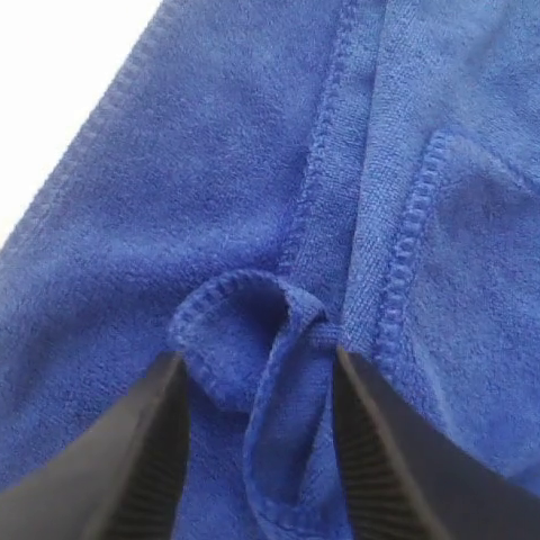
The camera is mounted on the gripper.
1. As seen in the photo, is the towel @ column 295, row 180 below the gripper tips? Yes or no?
No.
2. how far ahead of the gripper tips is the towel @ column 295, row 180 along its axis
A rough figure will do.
Estimated 67 mm.
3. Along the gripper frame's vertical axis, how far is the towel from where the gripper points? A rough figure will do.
Shift 30 mm up to line up.
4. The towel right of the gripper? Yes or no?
Yes.
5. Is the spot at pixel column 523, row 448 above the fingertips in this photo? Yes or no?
No.
